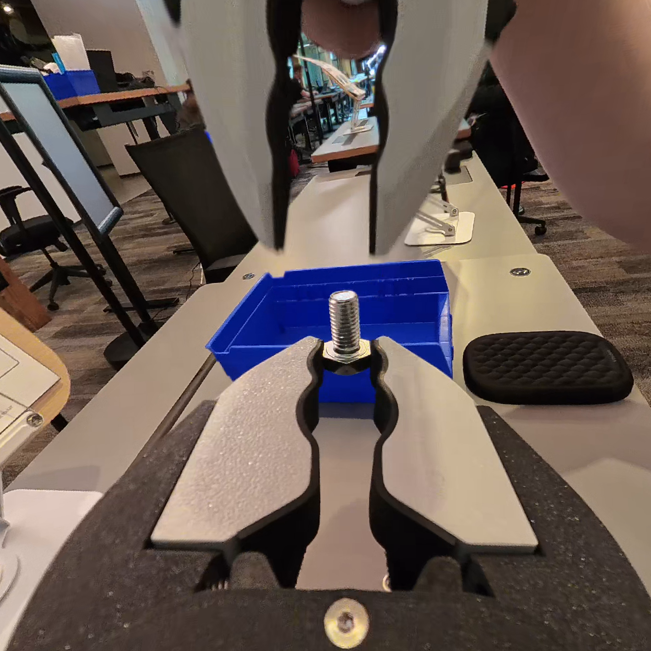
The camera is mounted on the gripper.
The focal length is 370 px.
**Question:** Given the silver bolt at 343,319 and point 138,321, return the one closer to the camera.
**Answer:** silver bolt at 343,319

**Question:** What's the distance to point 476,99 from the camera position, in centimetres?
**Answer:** 183.1

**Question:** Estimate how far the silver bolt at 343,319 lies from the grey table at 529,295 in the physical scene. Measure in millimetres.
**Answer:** 585

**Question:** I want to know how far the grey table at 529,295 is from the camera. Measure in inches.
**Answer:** 23.5

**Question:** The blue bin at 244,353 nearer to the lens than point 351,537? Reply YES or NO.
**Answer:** NO

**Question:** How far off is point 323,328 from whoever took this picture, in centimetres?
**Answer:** 63.8

